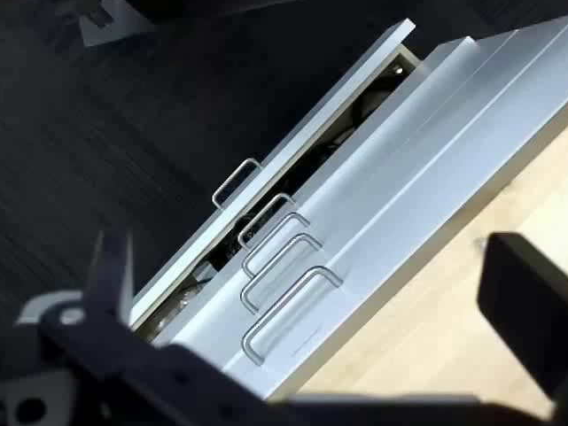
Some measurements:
(1) Say the depth of the spot at (360, 47).
Solution: 1.29 m from the camera.
(2) Where along the depth axis is the spot at (218, 153), counting from the camera?
Solution: Depth: 1.31 m.
(3) Give me the depth of the spot at (561, 319).
Solution: Maybe 0.14 m.
(4) What distance separates the spot at (231, 104) from the spot at (360, 47)?
Solution: It comes to 0.27 m.
(5) What's the distance to the spot at (108, 194) from the camera position?
Solution: It's 1.31 m away.
(6) Determine whether the spot at (464, 158) is located at a distance greater than 1 m from the camera.
Solution: no
(7) does the spot at (231, 104) exceed 0.6 m in distance from the camera
Solution: yes
